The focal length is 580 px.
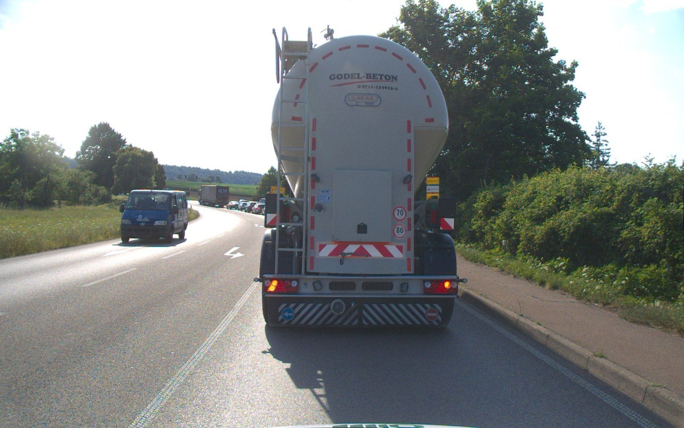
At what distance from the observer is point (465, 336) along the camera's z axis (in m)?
7.18

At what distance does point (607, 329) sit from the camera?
7.10 metres

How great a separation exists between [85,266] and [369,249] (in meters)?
10.1

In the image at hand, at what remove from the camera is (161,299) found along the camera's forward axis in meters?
9.80

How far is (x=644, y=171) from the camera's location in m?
11.4

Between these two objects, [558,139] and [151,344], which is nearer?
[151,344]

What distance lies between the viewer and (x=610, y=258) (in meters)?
11.0

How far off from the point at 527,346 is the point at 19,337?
587 cm

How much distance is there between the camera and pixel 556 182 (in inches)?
604

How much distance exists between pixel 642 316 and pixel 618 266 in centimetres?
271

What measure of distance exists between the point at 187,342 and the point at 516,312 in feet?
14.8

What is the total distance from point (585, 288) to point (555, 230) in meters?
3.11

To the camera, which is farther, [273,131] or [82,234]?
[82,234]

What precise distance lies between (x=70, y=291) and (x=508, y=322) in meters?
7.55

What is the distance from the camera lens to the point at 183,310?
876cm

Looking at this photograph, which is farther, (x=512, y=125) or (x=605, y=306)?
(x=512, y=125)

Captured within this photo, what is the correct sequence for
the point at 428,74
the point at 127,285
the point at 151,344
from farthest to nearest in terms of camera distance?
the point at 127,285 → the point at 428,74 → the point at 151,344

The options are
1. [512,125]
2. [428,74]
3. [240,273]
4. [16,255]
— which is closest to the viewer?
[428,74]

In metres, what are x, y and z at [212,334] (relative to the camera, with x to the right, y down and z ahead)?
(-1.66, 1.44, 7.07)

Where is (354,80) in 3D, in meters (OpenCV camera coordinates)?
(0.09, -1.59, 7.38)

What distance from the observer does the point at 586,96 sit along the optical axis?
26.7 m

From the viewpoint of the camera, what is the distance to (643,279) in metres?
9.19

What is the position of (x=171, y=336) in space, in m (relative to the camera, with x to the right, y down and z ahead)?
(-2.11, 1.43, 6.87)
